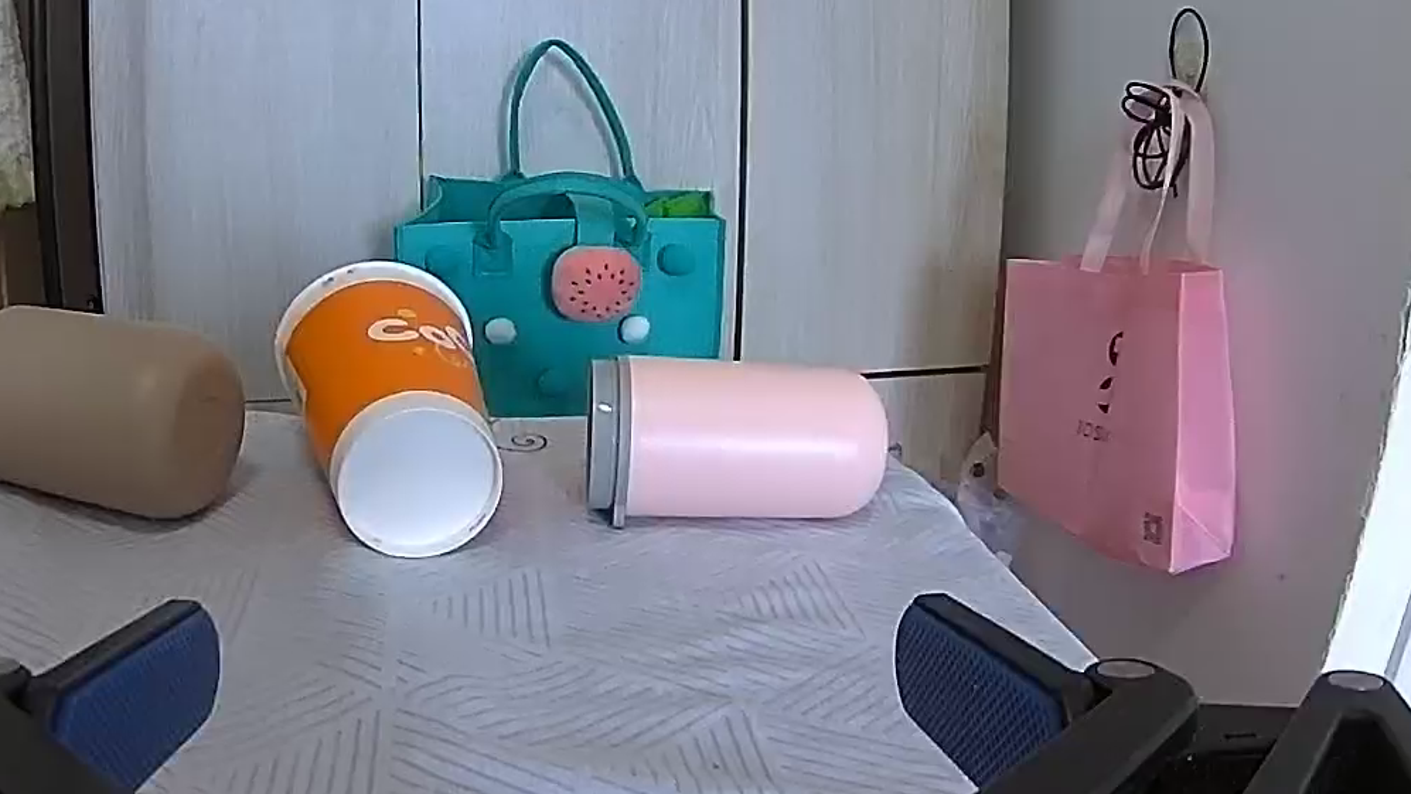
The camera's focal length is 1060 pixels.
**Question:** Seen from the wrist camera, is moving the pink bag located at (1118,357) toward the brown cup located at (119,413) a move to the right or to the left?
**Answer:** left

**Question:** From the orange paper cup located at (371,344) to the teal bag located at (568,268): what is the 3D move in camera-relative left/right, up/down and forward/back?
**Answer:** 8.4 cm right, 8.1 cm up and 51.5 cm forward

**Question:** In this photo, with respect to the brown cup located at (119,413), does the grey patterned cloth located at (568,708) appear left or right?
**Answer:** right

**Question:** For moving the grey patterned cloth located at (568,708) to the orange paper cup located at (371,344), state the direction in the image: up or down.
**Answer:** up

